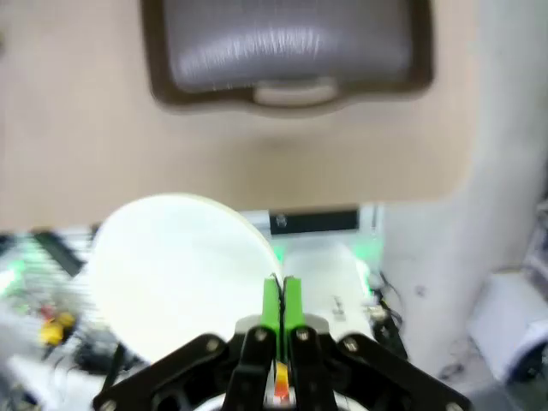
how much behind the bowl near (175, 271) is the tray near (286, 60)
Use mm.
=> around 116 mm
